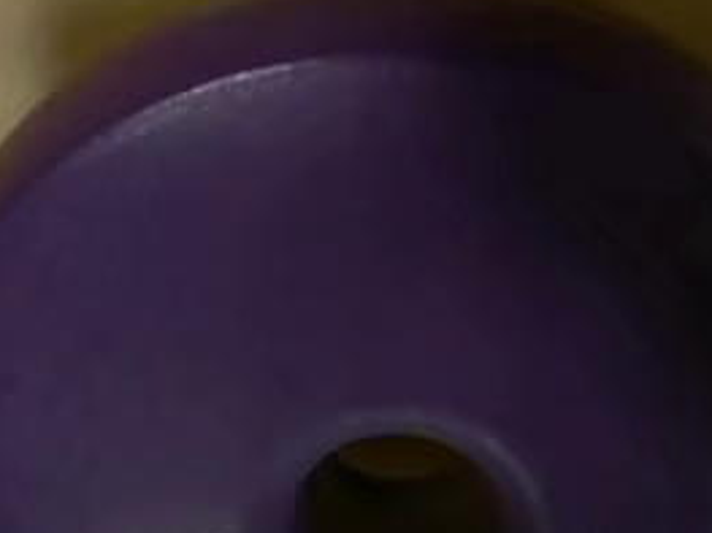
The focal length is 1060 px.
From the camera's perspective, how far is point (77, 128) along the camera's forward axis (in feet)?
0.241

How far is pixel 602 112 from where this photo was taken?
0.070m

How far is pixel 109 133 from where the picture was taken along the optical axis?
72 mm

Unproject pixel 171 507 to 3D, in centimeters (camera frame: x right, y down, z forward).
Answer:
(-1.4, 1.8, 8.2)

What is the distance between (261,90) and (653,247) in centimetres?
2.9

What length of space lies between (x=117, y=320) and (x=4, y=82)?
30 millimetres

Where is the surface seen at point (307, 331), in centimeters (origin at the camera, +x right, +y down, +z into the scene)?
(-0.3, 0.4, 7.6)

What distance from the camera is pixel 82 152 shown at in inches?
2.85

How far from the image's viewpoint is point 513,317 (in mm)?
75

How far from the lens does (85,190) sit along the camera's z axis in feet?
0.240

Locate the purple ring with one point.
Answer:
(163,298)

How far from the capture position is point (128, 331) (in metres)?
0.077

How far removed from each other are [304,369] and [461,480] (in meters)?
0.021

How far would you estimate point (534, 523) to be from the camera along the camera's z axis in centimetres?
8.2

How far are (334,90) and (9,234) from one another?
0.082 feet
